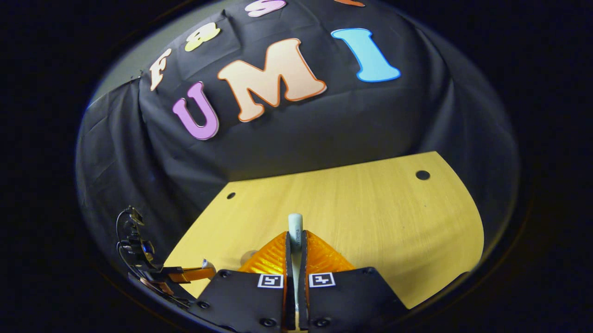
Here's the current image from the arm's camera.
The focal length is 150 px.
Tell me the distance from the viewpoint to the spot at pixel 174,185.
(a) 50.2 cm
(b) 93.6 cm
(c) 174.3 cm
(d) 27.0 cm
b

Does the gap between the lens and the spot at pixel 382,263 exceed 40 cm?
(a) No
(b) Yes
a

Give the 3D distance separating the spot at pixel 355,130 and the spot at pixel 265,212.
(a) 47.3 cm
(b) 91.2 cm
a

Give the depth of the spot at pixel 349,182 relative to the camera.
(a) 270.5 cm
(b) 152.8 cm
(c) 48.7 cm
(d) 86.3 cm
c

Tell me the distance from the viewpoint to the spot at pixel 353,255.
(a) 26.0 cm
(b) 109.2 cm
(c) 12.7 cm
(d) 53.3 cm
a

